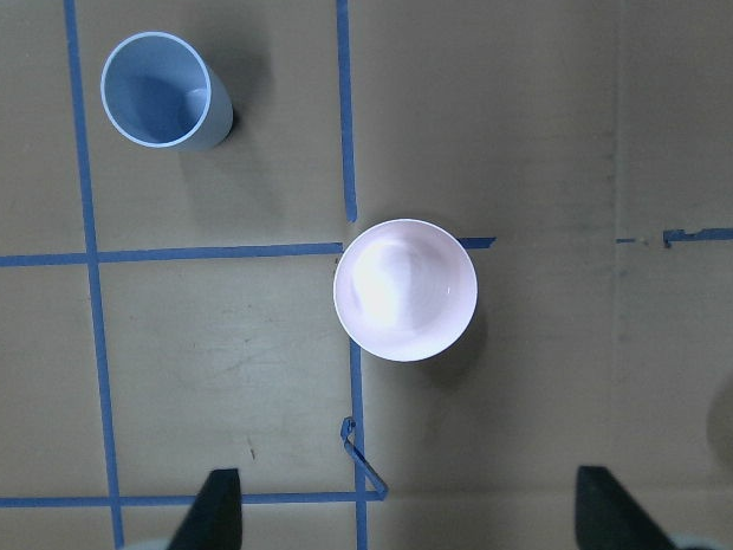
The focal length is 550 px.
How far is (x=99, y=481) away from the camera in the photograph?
532 mm

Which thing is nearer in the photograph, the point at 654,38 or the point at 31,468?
the point at 654,38

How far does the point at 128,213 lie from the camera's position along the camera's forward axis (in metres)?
0.500

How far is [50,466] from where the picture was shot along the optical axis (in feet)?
1.743

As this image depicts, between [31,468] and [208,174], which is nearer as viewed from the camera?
[208,174]

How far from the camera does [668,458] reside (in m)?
0.509

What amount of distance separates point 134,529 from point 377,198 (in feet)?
1.311

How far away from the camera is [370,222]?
0.493m

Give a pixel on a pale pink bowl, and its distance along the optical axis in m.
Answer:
(404, 291), 0.496 m

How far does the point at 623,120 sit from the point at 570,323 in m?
0.185

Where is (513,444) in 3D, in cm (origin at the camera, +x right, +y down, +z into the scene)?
(13.8, 15.9, 51.2)

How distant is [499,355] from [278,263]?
220 mm

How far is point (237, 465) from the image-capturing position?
1.721 ft

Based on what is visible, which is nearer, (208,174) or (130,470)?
(208,174)

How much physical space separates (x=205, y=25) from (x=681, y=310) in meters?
0.494

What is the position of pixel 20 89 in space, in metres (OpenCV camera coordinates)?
(-0.310, -0.166, 0.490)

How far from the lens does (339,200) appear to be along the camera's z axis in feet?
1.612

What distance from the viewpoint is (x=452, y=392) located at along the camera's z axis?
1.668 ft
